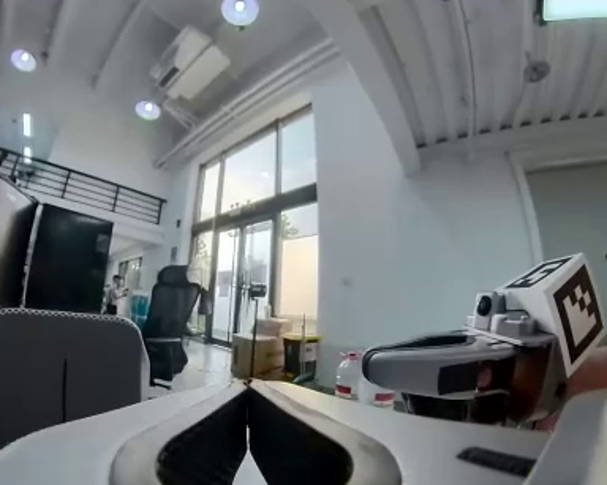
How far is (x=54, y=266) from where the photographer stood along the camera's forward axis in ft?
2.03

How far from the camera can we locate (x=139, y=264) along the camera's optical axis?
5259mm

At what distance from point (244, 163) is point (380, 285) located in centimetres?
351.3

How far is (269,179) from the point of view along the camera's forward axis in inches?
163.69

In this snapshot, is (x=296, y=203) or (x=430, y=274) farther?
(x=296, y=203)

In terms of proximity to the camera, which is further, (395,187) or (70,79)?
(70,79)

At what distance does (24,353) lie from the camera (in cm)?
18.9

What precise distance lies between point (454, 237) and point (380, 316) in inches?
41.89

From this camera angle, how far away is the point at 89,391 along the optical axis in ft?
0.91

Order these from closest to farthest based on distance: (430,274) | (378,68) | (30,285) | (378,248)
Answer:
(30,285) < (378,68) < (430,274) < (378,248)

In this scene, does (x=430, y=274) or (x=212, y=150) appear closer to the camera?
(x=430, y=274)

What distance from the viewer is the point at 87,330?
11.34 inches

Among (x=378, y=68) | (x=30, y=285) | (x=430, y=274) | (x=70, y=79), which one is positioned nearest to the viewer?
(x=30, y=285)

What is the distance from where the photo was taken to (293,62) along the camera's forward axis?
354.4cm

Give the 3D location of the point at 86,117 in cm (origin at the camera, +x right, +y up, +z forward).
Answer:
(-467.1, 306.3, 368.9)

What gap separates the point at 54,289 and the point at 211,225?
4112mm

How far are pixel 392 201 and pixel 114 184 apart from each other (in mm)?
5517

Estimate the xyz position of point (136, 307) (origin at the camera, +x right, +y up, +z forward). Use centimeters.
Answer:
(-337.3, -133.0, 398.5)

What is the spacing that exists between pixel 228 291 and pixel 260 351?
5.634ft

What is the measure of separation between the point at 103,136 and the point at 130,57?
75.07 inches

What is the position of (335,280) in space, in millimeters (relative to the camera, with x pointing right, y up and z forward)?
(384, -437, 2829)

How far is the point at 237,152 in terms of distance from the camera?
4.81 meters

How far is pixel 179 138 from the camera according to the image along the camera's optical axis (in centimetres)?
541.9
